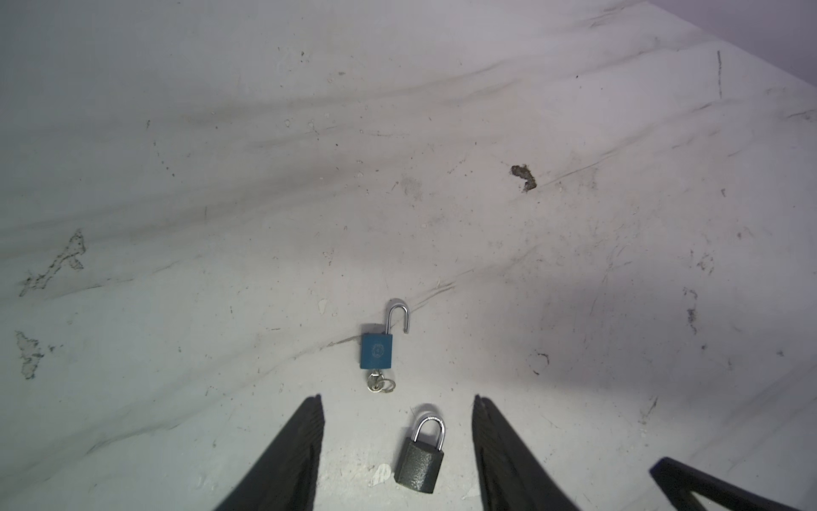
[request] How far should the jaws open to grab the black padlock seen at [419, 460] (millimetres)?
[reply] Approx. 31 mm
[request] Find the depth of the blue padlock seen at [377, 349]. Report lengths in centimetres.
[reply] Approx. 22.3 cm
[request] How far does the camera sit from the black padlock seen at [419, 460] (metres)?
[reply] Approx. 0.220 m
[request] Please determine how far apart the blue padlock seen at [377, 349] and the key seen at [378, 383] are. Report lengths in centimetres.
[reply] Approx. 2.7 cm
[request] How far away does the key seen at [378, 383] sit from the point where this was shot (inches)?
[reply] Approx. 8.9 in
